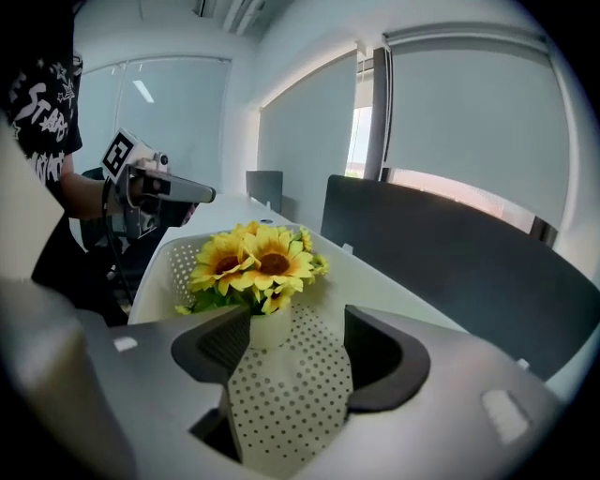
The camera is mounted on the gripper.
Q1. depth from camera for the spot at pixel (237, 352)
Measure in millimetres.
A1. Approx. 65 mm

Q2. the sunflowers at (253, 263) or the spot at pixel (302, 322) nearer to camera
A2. The sunflowers at (253, 263)

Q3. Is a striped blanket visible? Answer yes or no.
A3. No

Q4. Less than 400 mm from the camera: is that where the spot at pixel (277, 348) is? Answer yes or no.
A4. Yes

